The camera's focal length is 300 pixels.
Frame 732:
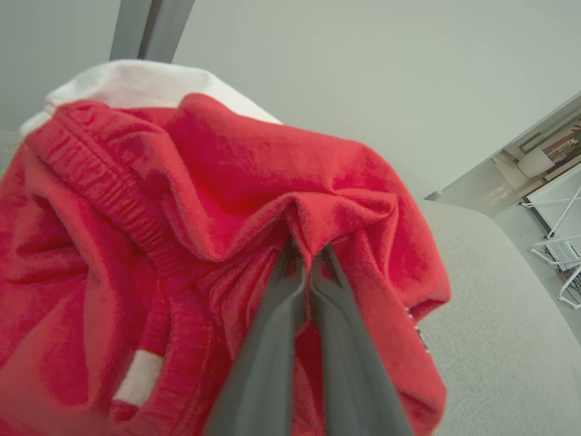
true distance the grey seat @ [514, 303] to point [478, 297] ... 9.8 cm
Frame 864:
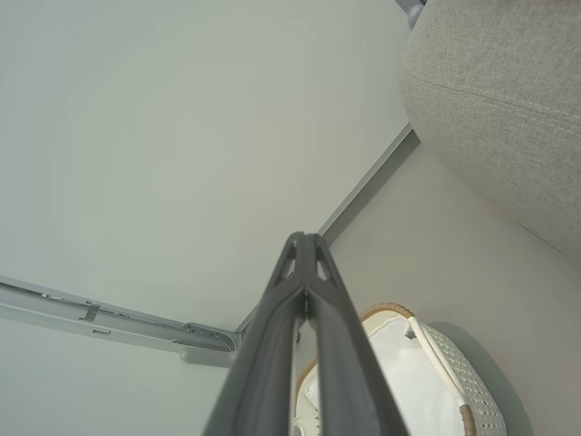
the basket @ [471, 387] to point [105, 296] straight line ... 81.7 cm
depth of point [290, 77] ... 56.0 cm
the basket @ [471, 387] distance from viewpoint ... 33.0 cm
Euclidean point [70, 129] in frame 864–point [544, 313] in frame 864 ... 81.0 cm
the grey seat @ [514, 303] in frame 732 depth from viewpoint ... 43.1 cm
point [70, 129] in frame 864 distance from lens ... 53.6 cm
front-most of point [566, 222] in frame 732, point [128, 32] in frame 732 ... Point [128, 32] in frame 732
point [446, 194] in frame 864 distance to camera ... 58.6 cm
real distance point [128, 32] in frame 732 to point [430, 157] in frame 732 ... 78.7 cm
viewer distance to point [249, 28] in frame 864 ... 50.5 cm
